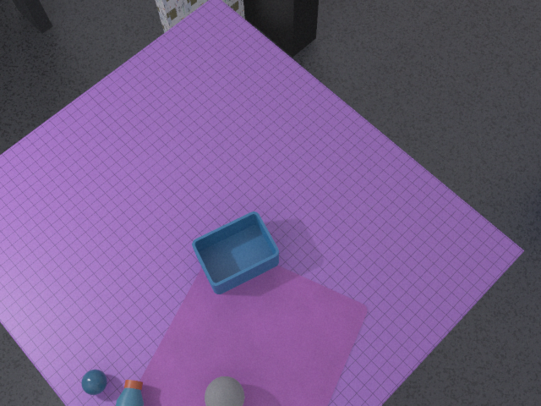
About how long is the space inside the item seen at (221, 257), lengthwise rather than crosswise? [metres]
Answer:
0.13 m
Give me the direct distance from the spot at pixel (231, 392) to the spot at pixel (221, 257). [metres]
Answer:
0.26 m
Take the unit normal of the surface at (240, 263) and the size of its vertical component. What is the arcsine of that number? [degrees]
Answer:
90 deg
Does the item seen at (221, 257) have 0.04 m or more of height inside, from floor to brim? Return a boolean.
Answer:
true
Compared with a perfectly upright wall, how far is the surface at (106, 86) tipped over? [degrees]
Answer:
90 deg
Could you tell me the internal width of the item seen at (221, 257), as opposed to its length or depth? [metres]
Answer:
0.09 m
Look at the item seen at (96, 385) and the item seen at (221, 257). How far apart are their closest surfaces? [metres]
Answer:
0.24 m
